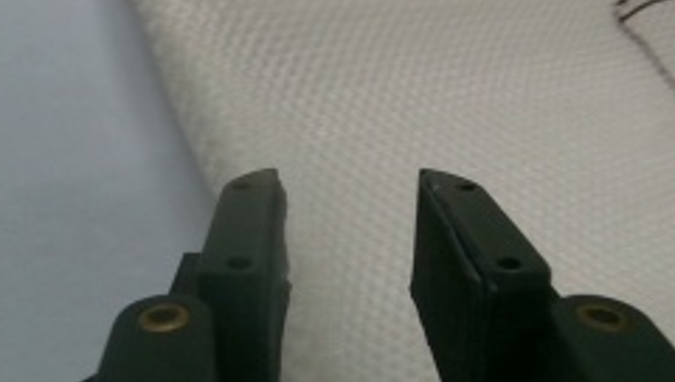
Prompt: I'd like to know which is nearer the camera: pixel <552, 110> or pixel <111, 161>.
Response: Pixel <111, 161>.

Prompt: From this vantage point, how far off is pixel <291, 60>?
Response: 7 inches.

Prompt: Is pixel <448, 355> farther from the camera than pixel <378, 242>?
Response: No.

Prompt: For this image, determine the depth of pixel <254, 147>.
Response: 7 inches.

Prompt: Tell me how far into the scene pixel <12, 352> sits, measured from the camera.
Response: 5 inches.

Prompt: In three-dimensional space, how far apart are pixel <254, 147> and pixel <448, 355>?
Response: 4 inches.

